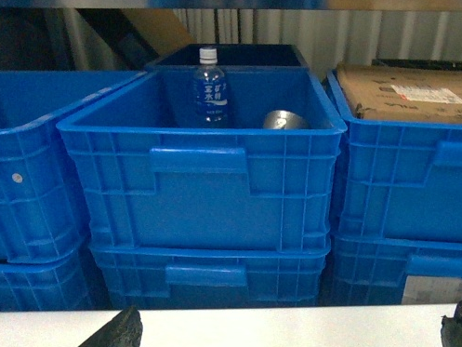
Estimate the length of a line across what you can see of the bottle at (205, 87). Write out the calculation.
True size ≈ 6.0 cm
Edge pixels: (193, 88), (227, 87)
Apparent size = √((227 - 193)² + (88 - 87)²) = 34 px
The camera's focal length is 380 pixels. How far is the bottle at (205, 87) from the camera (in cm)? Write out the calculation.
Distance from the camera = focal length · true size / apparent size = 380 · 6.0 / 34 = 67.1 cm
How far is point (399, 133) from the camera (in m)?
0.424
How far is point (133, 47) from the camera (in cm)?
110.6
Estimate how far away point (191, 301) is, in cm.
51.3
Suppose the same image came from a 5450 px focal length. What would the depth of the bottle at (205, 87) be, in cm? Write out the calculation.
Distance from the camera = focal length · true size / apparent size = 5450 · 6.0 / 34 = 961.8 cm
